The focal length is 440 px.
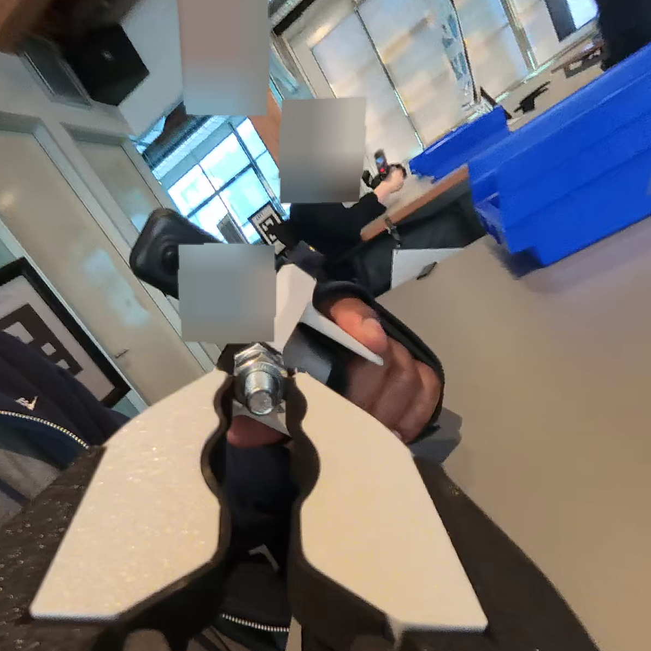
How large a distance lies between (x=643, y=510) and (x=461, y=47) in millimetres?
2293

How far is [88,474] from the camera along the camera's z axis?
0.252 feet

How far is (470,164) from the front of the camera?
617mm

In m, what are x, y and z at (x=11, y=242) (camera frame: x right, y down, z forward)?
(-1.601, -0.416, 2.129)

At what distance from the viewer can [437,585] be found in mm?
66

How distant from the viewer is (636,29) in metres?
2.924

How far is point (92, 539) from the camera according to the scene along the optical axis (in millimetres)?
63

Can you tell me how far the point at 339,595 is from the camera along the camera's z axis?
0.204 feet

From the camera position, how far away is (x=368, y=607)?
0.060 m

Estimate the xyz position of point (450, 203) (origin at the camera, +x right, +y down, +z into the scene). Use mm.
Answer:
(423, -406, 1771)

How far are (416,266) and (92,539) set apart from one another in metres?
1.774

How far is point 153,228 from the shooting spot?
255mm

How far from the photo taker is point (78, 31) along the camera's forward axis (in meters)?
3.871

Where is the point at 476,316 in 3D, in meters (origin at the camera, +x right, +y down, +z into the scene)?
(0.134, -0.002, 0.441)
